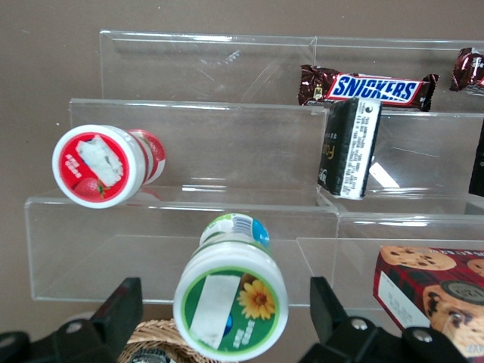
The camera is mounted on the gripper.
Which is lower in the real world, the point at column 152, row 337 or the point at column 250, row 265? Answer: The point at column 152, row 337.
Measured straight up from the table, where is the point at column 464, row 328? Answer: 234 millimetres.
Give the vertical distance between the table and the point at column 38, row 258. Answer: 151 millimetres.
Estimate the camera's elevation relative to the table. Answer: 358 millimetres.
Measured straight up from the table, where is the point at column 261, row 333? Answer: 235 millimetres.
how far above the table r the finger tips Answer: 213 millimetres.
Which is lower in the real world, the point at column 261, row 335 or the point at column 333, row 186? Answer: The point at column 333, row 186.
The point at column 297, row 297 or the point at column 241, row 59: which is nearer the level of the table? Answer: The point at column 241, row 59.
